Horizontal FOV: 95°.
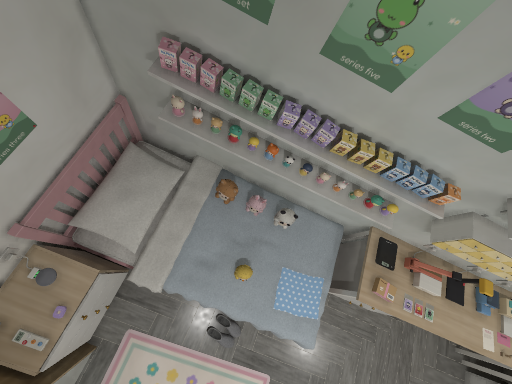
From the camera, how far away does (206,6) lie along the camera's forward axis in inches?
32.63

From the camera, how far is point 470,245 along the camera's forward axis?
4.200ft

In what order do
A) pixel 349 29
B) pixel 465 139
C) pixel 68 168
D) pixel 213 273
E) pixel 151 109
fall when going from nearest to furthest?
pixel 349 29
pixel 465 139
pixel 68 168
pixel 151 109
pixel 213 273

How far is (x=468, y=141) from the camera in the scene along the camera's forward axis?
36.04 inches

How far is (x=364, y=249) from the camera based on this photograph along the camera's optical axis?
197.7 cm

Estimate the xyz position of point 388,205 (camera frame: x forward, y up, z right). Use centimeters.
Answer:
(138.3, -7.9, 77.5)

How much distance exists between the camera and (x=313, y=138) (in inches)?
41.90

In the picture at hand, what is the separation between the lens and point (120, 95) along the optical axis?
152.8cm

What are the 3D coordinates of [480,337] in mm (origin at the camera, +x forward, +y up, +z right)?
(1829, -1126, 1737)

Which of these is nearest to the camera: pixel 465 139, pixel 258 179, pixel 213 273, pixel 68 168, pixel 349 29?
pixel 349 29

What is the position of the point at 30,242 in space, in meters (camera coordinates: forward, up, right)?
(1.375, -0.294, -1.312)

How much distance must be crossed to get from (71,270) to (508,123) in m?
2.147

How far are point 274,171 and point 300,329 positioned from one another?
121.1 centimetres

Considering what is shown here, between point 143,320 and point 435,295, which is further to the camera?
point 143,320

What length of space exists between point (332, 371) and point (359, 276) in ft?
3.532

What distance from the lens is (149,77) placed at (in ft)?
4.224

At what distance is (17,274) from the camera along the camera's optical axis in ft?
4.361

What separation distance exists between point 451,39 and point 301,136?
0.561m

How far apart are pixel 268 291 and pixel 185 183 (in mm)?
1033

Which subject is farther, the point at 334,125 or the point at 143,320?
the point at 143,320

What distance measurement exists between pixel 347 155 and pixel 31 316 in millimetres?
1867

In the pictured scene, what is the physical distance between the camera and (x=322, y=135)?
102.0 cm

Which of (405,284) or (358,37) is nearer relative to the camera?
(358,37)
